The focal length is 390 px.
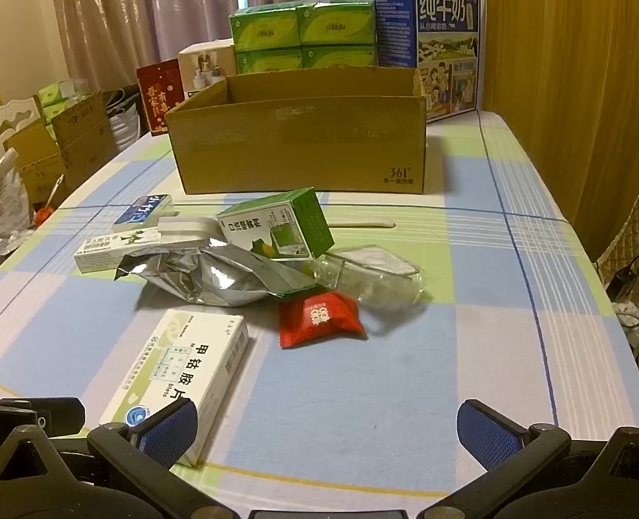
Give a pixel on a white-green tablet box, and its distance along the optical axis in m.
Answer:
(181, 370), 0.266 m

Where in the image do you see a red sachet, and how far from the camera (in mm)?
(318, 318), 298 mm

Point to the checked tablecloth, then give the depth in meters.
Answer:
(435, 365), 0.274 meters

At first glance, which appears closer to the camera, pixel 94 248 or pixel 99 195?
pixel 94 248

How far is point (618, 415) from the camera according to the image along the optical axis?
21.4 centimetres

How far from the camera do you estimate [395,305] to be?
298mm

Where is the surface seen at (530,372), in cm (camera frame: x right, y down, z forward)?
(15.9, 8.1, 25.8)

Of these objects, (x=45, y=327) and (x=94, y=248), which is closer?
(x=45, y=327)

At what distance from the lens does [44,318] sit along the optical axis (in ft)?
1.17

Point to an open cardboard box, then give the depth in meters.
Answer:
[300,137], 0.460 meters

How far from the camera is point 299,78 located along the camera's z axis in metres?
0.60

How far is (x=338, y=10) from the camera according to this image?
1.887 feet

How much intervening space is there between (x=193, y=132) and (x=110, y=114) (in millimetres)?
1172

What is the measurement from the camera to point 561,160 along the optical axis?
74.3 cm

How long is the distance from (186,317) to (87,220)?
336 millimetres

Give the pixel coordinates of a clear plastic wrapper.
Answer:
(377, 275)

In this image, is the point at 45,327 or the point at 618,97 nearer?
the point at 45,327

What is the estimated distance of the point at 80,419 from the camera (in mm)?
144

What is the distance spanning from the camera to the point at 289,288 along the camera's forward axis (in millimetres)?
302

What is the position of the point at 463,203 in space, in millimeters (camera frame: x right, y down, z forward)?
(173, -70, 454)

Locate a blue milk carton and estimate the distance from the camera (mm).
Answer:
(435,42), 601 mm

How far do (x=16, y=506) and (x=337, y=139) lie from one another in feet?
1.50

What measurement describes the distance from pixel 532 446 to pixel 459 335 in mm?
235
